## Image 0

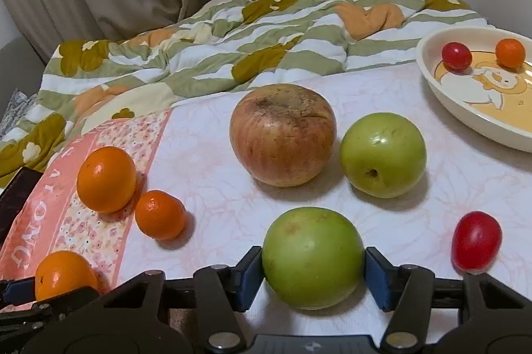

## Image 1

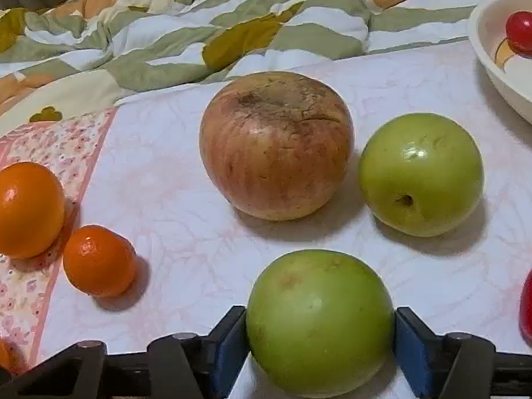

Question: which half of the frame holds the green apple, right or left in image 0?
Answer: right

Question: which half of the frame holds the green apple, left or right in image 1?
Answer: right

